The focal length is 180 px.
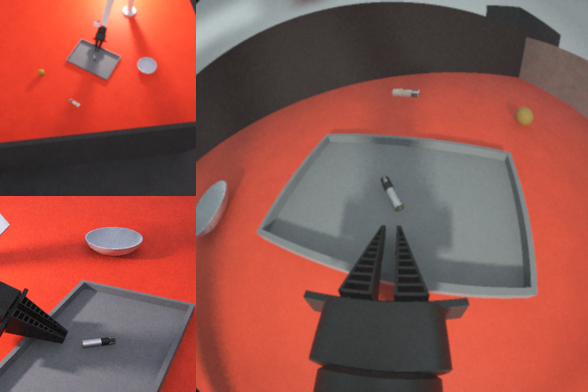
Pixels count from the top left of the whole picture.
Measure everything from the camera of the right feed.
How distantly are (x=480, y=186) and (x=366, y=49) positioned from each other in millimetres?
567

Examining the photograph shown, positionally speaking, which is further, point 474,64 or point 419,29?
point 474,64

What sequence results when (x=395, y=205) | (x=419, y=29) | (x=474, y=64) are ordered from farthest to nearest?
(x=474, y=64) → (x=419, y=29) → (x=395, y=205)

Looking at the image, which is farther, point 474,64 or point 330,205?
point 474,64

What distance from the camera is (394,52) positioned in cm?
47.1

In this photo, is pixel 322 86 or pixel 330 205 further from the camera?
pixel 322 86

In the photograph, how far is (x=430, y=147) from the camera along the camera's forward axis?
0.770 feet

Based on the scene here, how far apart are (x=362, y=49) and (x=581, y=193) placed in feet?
2.23

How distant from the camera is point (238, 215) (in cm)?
19.9

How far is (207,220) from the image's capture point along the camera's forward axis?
0.19m

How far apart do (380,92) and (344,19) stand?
0.974 feet

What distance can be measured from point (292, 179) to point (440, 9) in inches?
28.52

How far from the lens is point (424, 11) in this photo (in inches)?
14.27

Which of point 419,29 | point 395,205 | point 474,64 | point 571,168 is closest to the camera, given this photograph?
point 395,205

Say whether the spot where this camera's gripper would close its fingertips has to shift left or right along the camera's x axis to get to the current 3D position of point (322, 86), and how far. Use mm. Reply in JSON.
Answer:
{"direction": "left", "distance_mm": 238}

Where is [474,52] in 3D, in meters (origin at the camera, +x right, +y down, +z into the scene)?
(0.338, -0.621, 0.521)

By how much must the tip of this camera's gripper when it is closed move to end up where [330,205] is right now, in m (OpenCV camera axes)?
(-0.068, -0.019, 0.034)

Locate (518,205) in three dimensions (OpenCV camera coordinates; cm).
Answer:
(13.6, 1.1, 15.5)

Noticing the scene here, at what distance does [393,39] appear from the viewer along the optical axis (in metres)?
0.43

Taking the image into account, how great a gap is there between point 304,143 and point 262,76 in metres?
0.39

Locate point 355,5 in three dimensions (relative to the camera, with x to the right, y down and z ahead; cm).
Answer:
(-12.8, -57.9, 30.4)

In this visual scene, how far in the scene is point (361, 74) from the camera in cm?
50.1

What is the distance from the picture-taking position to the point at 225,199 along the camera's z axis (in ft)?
0.63

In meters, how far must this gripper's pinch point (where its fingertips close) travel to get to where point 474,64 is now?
0.83

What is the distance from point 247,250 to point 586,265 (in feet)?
1.34

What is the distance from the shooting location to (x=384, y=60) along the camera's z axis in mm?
486
